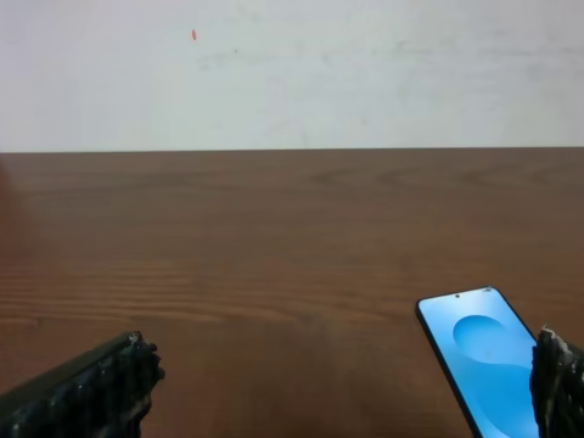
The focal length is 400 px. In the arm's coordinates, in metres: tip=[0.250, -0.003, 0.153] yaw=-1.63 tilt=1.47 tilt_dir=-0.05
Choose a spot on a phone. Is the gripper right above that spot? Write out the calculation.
Phone: at (481, 338)
Where the gripper would land: below the picture
Gap right in the picture ≈ 0.098 m
Gap up in the picture ≈ 0.142 m
Picture right, in the arm's axes = (cos(yaw), sin(yaw)) = (cos(-1.63), sin(-1.63)) = (-0.059, -0.998)
Picture up, in the arm's axes = (-sin(yaw), cos(yaw)) = (0.998, -0.059)
Move = gap right × picture right + gap up × picture up = 0.098 × (-0.059, -0.998) + 0.142 × (0.998, -0.059) = (0.136, -0.106) m
Target = tip + move = (0.250, -0.003) + (0.136, -0.106) = (0.386, -0.109) m
Distance to move = √(0.136² + (-0.106)²) = 0.172 m
Lined up (within 0.02 m)? 0.172 ≥ 0.02, so no
